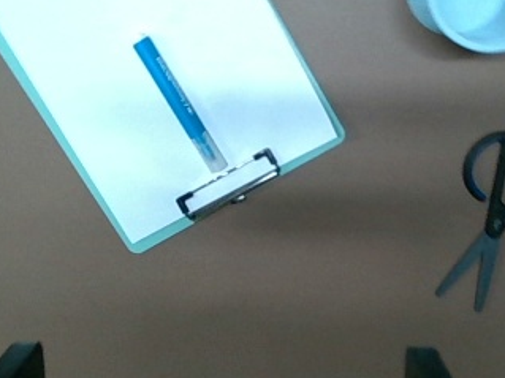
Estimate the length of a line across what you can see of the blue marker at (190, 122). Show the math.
True size ≈ 12.8 cm
Opposite edges: (140, 41), (220, 170)
Size in pixels = √((220 − 140)² + (170 − 41)²) = 152 px
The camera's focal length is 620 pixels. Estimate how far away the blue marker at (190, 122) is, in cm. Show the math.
Depth = focal length × true size ÷ size in pixels = 620 × 12.8 ÷ 152 = 52.2 cm
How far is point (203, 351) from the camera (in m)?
0.57
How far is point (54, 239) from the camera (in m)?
0.56
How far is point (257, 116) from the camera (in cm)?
52.3
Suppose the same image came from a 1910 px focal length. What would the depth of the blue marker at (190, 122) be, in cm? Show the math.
Depth = focal length × true size ÷ size in pixels = 1910 × 12.8 ÷ 152 = 160.8 cm
